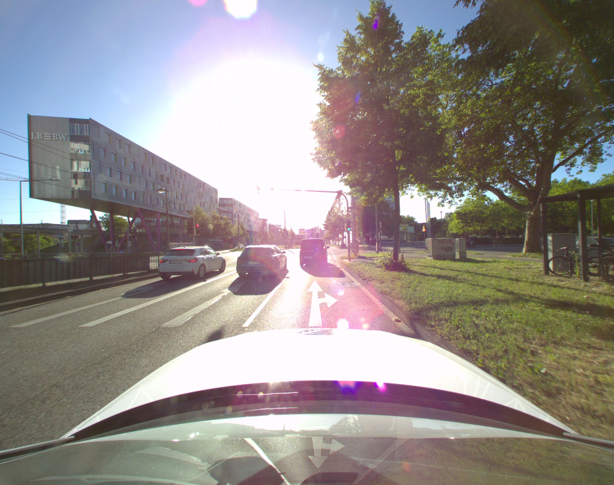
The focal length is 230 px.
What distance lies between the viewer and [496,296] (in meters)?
5.22

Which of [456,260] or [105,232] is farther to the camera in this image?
[105,232]

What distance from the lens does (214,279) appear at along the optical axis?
31.7ft

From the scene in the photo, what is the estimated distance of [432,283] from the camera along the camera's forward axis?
666 cm

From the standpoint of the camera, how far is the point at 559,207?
3561 centimetres

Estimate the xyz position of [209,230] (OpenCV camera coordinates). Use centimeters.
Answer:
(-2982, -298, 6704)

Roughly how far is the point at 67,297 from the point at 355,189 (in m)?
12.8

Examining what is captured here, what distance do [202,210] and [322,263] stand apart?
6451 centimetres

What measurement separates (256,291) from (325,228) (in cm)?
6088

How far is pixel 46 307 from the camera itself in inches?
221

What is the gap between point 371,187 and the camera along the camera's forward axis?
31.1 ft

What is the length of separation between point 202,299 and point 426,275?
773 cm

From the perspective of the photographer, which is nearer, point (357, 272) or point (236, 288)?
point (236, 288)

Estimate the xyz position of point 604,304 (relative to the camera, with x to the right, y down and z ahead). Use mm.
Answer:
(5632, 1204, 4406)

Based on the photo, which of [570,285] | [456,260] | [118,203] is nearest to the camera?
[570,285]

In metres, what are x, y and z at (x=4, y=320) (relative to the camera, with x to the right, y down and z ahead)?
(-6.20, 1.58, 4.64)

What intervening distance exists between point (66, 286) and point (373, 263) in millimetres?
13040

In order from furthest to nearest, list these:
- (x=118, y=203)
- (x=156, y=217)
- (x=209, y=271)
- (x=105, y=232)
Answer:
(x=105, y=232) → (x=156, y=217) → (x=118, y=203) → (x=209, y=271)

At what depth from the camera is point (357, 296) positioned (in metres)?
6.44

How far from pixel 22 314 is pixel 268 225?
60302 mm

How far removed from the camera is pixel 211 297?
6653 millimetres

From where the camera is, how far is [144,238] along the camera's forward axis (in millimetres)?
70161
